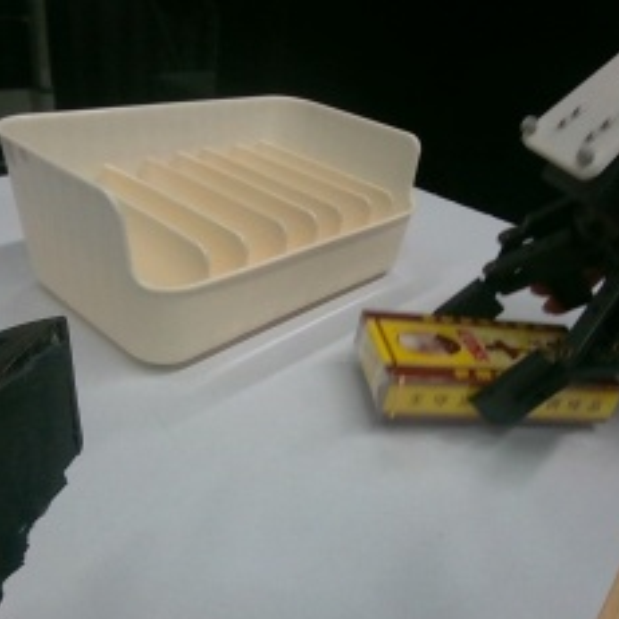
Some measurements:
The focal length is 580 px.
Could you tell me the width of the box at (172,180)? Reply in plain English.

The width across the box at (172,180) works out to 22.5 centimetres.

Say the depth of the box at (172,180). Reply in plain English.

The box at (172,180) is at a depth of 35.0 centimetres.

